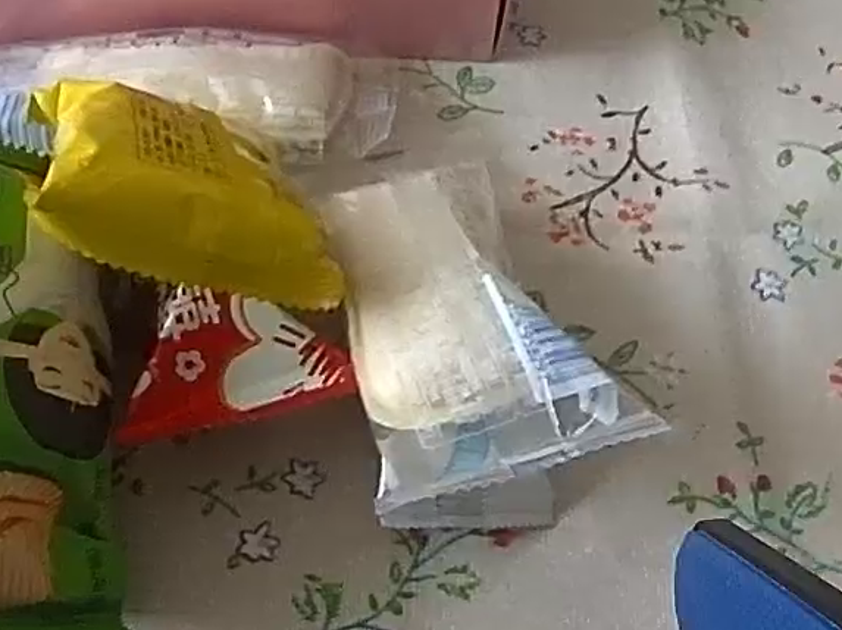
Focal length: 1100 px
Question: Given a 10 centimetres finger opening, is the yellow pack too wide?
(a) Yes (b) No
Answer: b

Question: Should the yellow pack be moved right or left so that it lands in the horizontal middle of the photo?
(a) left (b) right
Answer: b

